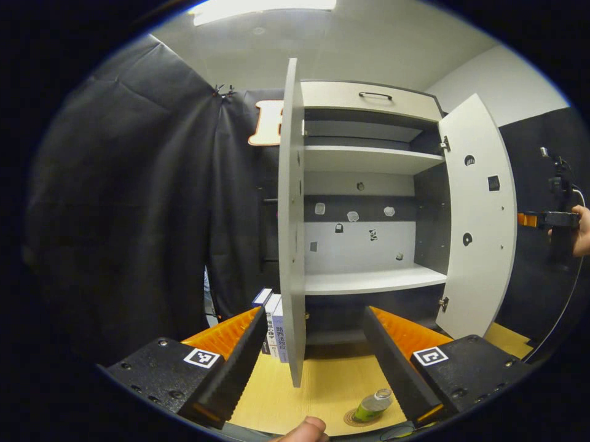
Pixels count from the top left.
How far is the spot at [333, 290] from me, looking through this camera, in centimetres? Approximately 50.0 centimetres
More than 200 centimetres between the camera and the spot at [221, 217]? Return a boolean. False
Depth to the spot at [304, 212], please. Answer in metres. Approximately 0.768 metres
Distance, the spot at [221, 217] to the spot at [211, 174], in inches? Approximately 9.0 inches
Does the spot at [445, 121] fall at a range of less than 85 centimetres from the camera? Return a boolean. True
